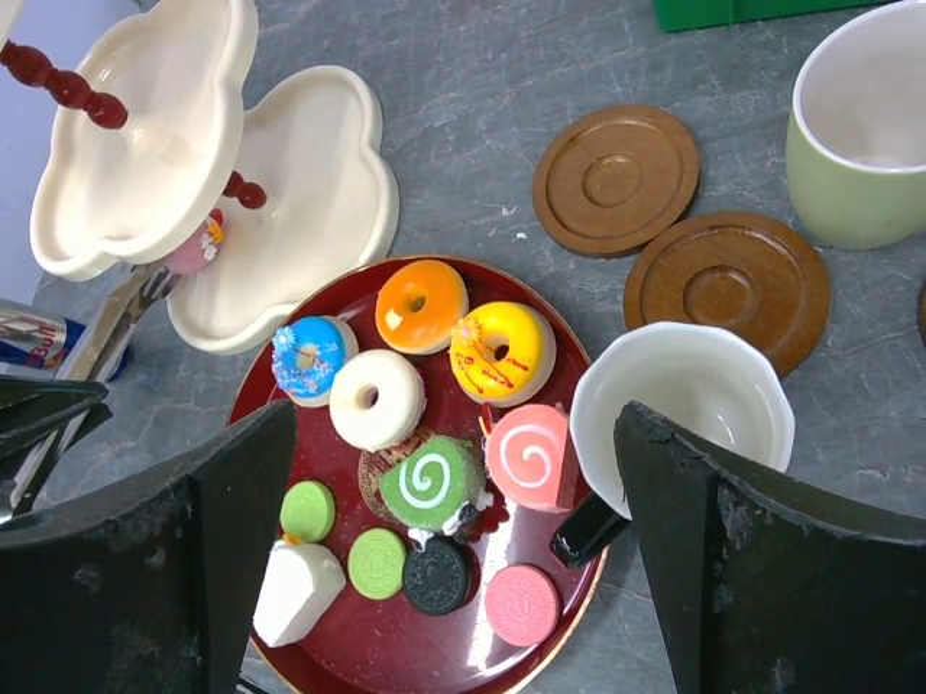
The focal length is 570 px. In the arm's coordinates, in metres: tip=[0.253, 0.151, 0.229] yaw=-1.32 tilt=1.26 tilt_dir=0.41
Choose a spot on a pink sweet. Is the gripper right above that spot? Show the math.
Pink sweet: at (531, 461)
Where the gripper would land: (611, 486)
Offset right in the image ≈ -0.036 m
Offset up in the image ≈ 0.012 m
Image right, in the arm's axes = (cos(yaw), sin(yaw)) = (cos(-1.32), sin(-1.32)) = (0.248, -0.969)
Image up, in the arm's axes = (-sin(yaw), cos(yaw)) = (0.969, 0.248)
Move = offset right × image right + offset up × image up = -0.036 × (0.248, -0.969) + 0.012 × (0.969, 0.248) = (0.003, 0.038) m
Goal = tip + move = (0.253, 0.151) + (0.003, 0.038) = (0.256, 0.189) m
Distance to move = √(0.003² + 0.038²) = 0.038 m
Lined up (within 0.02 m)? 0.038 ≥ 0.02, so no
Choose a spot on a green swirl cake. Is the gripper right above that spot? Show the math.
Green swirl cake: at (428, 490)
Where the gripper would land: (611, 486)
Offset right in the image ≈ -0.101 m
Offset up in the image ≈ 0.000 m
Image right, in the arm's axes = (cos(yaw), sin(yaw)) = (cos(-1.32), sin(-1.32)) = (0.248, -0.969)
Image up, in the arm's axes = (-sin(yaw), cos(yaw)) = (0.969, 0.248)
Move = offset right × image right + offset up × image up = -0.101 × (0.248, -0.969) + 0.000 × (0.969, 0.248) = (-0.025, 0.098) m
Goal = tip + move = (0.253, 0.151) + (-0.025, 0.098) = (0.228, 0.249) m
Distance to move = √((-0.025)² + 0.098²) = 0.101 m
Lined up (within 0.02 m)? 0.101 ≥ 0.02, so no
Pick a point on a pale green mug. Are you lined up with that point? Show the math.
Pale green mug: at (857, 129)
Where the gripper would land: (611, 486)
Offset right in the image ≈ 0.156 m
Offset up in the image ≈ 0.177 m
Image right, in the arm's axes = (cos(yaw), sin(yaw)) = (cos(-1.32), sin(-1.32)) = (0.248, -0.969)
Image up, in the arm's axes = (-sin(yaw), cos(yaw)) = (0.969, 0.248)
Move = offset right × image right + offset up × image up = 0.156 × (0.248, -0.969) + 0.177 × (0.969, 0.248) = (0.210, -0.107) m
Goal = tip + move = (0.253, 0.151) + (0.210, -0.107) = (0.463, 0.044) m
Distance to move = √(0.210² + (-0.107)²) = 0.236 m
Lined up (within 0.02 m)? 0.236 ≥ 0.02, so no
